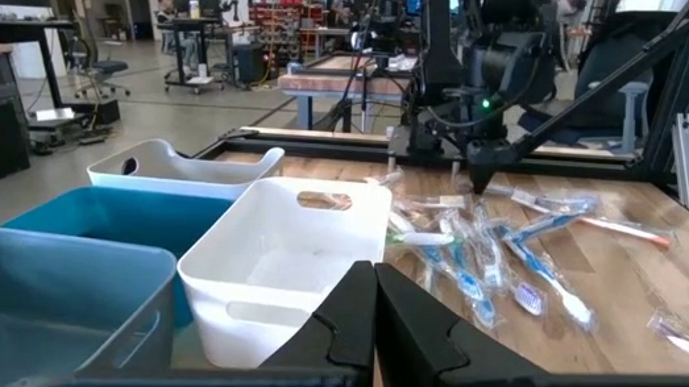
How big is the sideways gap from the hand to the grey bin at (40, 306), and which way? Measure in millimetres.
left by 254 mm
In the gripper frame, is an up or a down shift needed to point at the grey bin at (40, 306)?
down
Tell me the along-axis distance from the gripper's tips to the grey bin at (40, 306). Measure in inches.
8.1 in
